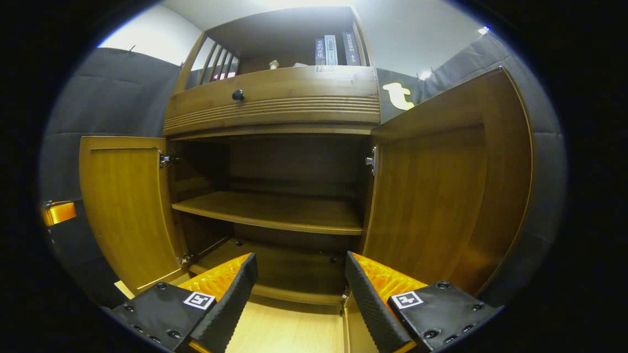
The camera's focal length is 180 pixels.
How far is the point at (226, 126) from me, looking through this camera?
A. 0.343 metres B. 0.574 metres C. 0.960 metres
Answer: A. 0.343 metres
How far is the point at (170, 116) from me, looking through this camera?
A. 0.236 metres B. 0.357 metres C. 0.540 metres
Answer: B. 0.357 metres
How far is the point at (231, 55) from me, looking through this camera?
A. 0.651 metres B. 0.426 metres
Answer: A. 0.651 metres
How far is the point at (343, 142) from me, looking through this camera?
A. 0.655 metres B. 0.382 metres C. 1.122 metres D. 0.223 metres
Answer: A. 0.655 metres
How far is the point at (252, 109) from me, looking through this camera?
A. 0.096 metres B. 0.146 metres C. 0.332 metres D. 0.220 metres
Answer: C. 0.332 metres
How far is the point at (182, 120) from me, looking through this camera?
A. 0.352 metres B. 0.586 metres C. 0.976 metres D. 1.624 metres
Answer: A. 0.352 metres
